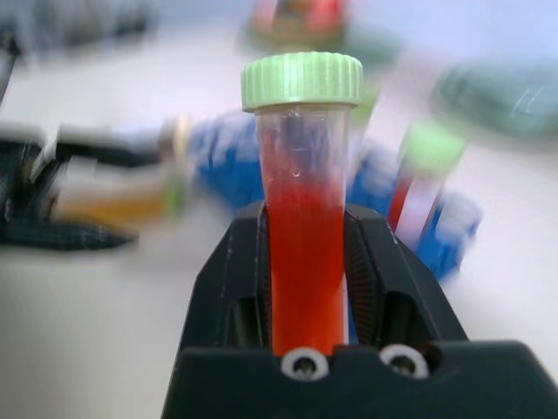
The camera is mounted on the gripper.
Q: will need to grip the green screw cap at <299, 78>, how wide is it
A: 1.1 cm
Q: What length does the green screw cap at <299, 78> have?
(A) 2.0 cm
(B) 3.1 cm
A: (B) 3.1 cm
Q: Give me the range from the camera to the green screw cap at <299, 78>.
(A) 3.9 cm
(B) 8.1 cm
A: (B) 8.1 cm
